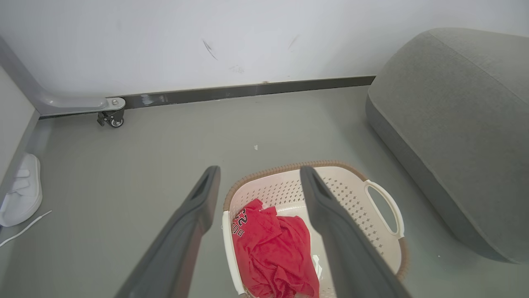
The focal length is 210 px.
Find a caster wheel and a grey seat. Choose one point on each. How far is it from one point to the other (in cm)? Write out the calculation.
Caster wheel: pixel (112, 118), depth ~ 54.3 cm
Grey seat: pixel (454, 124), depth ~ 42.2 cm
Offset across the image ~ 81.5 cm
Depth offset = 54.3 - 42.2 = 12.1 cm
Straight-line distance = sqrt(offset across the image**2 + depth offset**2) = sqrt(81.5**2 + 12.1**2) = 82.4 cm
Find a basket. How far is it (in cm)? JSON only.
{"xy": [351, 199], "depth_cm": 42.4}
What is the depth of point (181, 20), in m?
0.486
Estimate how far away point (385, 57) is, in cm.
80.9
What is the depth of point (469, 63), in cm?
40.0
